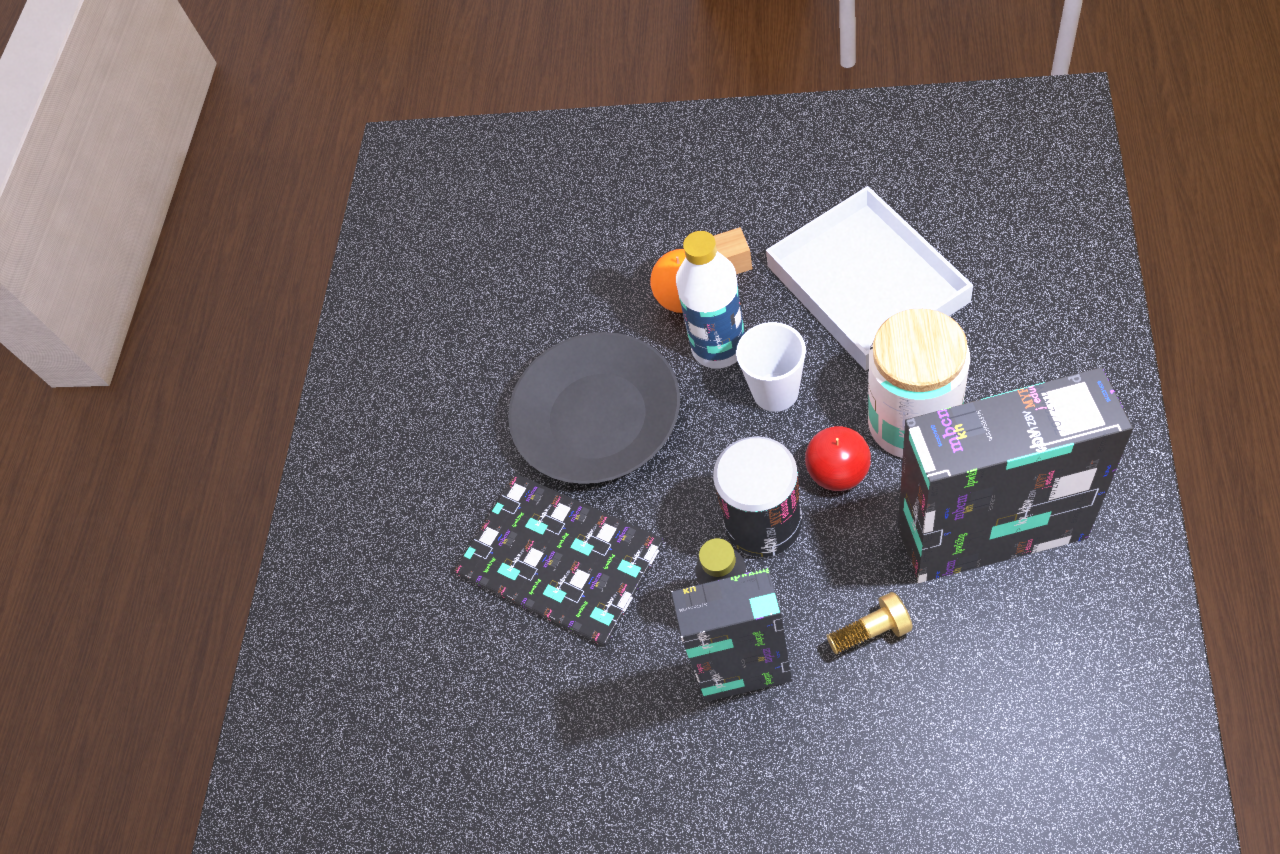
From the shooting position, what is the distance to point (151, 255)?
2.254m

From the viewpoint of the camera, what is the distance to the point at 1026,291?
47.52 inches

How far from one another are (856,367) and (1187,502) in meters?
0.774

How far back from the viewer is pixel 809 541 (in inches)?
43.74

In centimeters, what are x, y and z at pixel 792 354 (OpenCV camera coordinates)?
(15.1, -7.2, 116.4)

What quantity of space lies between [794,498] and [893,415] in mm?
123

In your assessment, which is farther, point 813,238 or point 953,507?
point 813,238

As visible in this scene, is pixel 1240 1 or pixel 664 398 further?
pixel 1240 1

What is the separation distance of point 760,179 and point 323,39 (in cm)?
151.1

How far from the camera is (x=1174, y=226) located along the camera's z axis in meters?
1.924

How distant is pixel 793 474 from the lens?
102.7cm

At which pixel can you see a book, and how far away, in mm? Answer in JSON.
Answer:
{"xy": [560, 558], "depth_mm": 1134}

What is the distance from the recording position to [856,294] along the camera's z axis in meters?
1.235

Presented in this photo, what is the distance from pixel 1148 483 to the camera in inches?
42.71

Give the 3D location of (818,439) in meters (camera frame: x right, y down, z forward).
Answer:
(0.168, 0.012, 1.104)

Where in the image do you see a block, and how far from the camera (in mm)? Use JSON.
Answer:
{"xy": [734, 249], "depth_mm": 1252}

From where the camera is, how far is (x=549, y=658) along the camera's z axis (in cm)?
109.6

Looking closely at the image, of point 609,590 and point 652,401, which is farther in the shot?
point 652,401

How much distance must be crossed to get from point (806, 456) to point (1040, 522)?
0.721 ft
